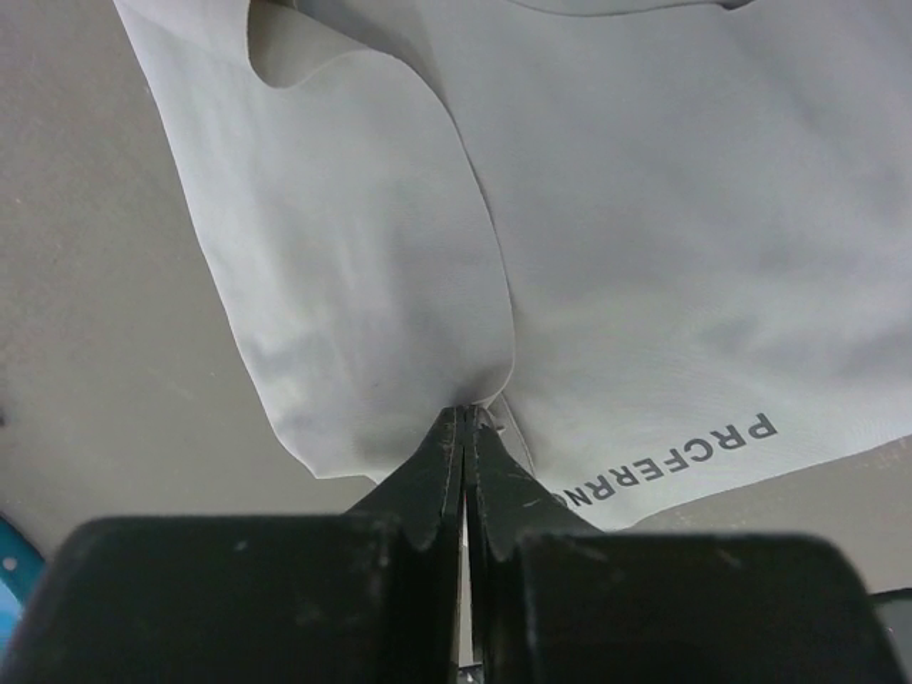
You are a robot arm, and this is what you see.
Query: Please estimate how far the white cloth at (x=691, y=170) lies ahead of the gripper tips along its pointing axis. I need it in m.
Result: 0.021 metres ahead.
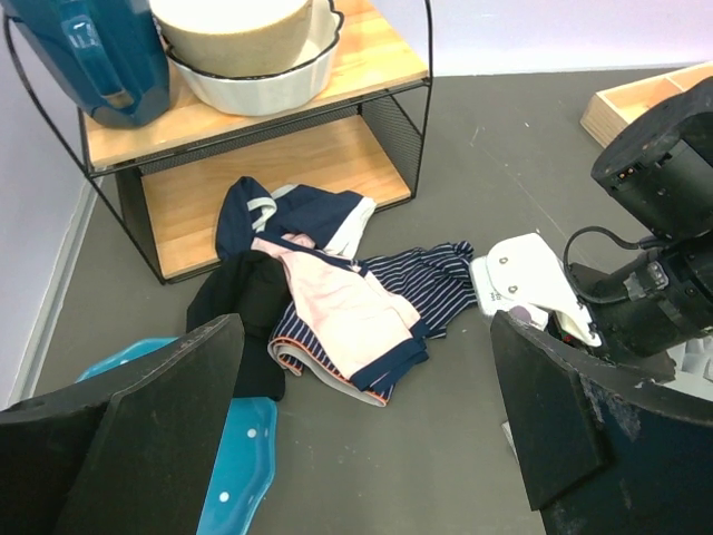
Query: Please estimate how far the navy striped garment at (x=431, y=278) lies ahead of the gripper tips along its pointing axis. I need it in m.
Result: 0.192 metres ahead.
